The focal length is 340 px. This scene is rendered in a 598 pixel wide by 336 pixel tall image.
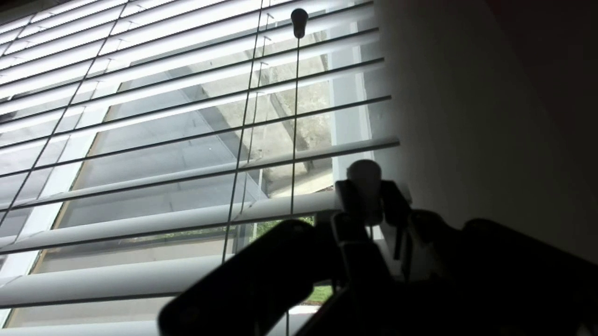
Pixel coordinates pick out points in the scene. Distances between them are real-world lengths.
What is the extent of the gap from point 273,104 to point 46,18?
0.560 metres

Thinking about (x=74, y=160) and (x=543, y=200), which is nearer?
(x=543, y=200)

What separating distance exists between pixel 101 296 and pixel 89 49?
39.1cm

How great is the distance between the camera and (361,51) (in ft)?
1.073

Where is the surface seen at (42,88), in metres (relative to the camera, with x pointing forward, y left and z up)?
(0.494, 0.372, 0.117)

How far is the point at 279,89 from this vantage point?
1.056ft

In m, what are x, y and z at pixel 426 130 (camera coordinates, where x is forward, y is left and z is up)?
(0.277, -0.101, 0.032)

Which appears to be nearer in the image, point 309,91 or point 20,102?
point 309,91

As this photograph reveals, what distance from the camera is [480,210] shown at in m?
0.239

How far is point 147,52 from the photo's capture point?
17.30 inches

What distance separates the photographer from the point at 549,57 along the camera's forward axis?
0.303 m

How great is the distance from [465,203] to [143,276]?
0.242 meters

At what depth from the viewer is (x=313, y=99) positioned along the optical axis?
32.0 cm

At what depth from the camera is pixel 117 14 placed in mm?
533

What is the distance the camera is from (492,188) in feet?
0.807

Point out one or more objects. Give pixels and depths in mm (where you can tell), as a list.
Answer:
- thin cord [296, 93]
- pale cord knob [366, 175]
- slats [93, 283]: 265 mm

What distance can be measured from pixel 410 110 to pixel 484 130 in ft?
0.192

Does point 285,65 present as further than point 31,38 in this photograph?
No
